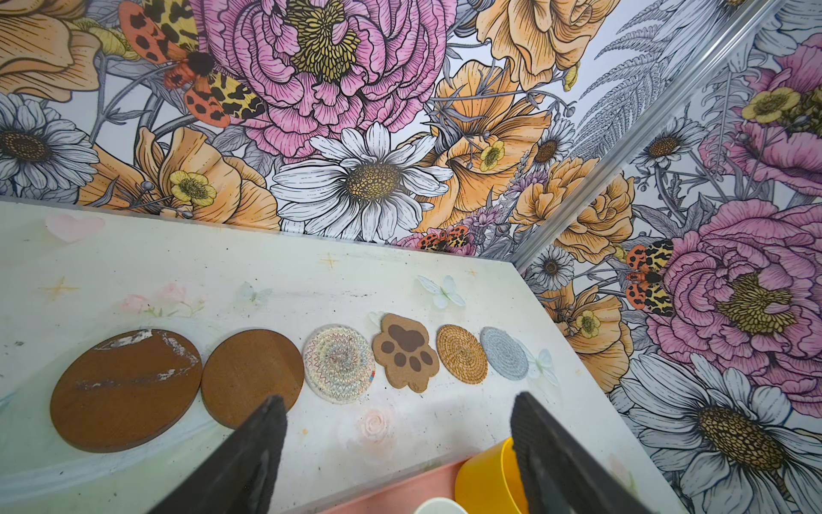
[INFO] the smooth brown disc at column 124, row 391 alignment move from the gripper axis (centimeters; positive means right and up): (-26.0, -15.1)
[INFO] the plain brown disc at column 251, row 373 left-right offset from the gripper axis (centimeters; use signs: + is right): -17.1
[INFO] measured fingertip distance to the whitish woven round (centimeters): 33.1
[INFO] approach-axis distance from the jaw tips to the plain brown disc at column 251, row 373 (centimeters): 18.0
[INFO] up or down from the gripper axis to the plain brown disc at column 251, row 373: down
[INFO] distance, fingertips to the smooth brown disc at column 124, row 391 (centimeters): 32.8
